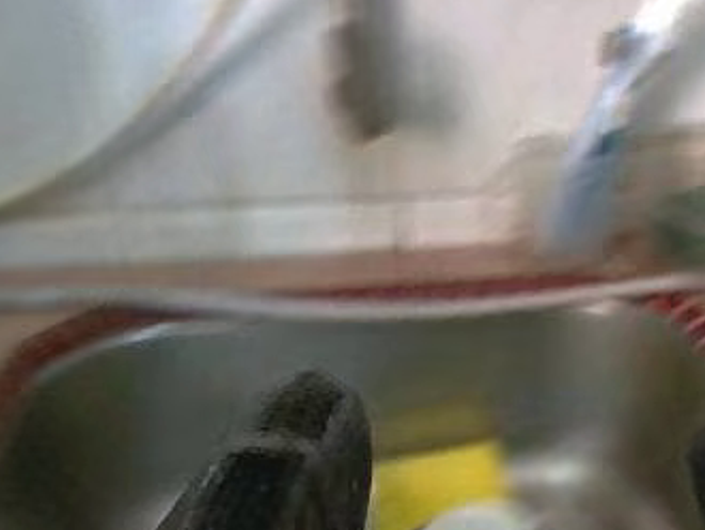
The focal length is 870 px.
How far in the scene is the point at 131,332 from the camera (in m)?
0.54

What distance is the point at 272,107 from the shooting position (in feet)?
1.93

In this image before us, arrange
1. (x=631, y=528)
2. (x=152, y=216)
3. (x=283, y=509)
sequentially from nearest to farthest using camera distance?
(x=283, y=509), (x=631, y=528), (x=152, y=216)

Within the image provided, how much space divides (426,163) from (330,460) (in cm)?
54.0

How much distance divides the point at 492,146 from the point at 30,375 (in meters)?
0.33

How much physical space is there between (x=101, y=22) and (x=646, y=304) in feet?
1.25

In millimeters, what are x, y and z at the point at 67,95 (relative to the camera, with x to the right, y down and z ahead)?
(-177, -105, 579)

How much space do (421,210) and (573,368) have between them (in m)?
0.16

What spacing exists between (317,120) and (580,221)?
188 millimetres

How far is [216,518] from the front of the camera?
0.07 metres

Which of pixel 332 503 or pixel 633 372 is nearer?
pixel 332 503

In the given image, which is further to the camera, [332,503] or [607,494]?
[607,494]

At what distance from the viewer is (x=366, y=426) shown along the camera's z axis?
0.10 m

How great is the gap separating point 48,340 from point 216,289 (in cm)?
10.7

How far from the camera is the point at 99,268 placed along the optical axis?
61.3 cm

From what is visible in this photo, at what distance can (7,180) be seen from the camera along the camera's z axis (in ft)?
1.96

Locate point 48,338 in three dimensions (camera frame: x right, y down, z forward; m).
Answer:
(-0.178, 0.045, 0.530)

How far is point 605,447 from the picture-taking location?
0.57 m

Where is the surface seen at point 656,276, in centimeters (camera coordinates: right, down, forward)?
(20.0, 0.7, 54.5)

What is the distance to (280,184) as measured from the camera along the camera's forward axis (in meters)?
0.61

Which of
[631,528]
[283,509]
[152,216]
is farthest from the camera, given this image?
[152,216]

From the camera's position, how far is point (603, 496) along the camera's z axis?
22.17 inches

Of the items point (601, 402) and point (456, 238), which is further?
point (456, 238)
